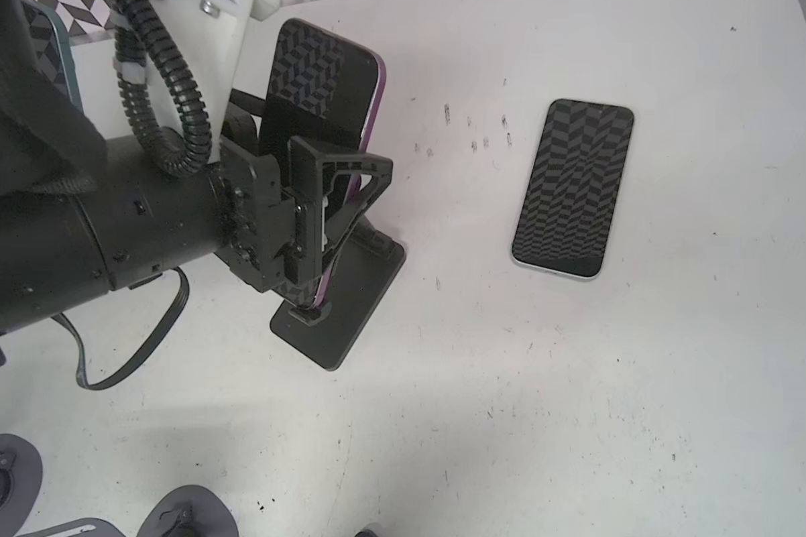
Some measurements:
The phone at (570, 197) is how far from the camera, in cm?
37.4 centimeters
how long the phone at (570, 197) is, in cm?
15.3 centimeters
